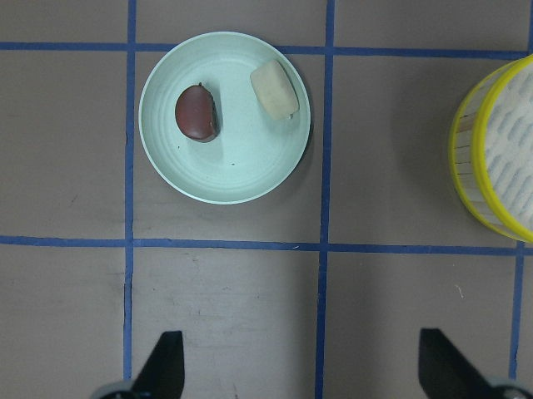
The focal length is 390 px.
Determine, in the wrist camera frame, whether the TCP must shift up or down to point straight at the plate at 256,150. Return JSON. -> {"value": "up"}
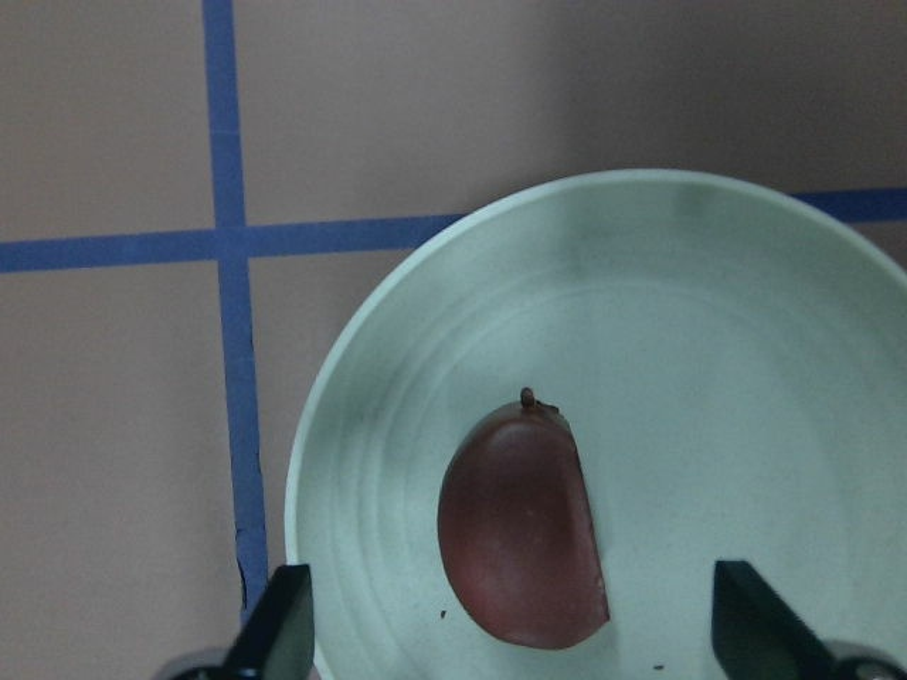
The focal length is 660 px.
Determine, in the wrist camera frame, whether the TCP must shift up or down to point straight at the plate at 713,332. Return JSON. -> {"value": "up"}
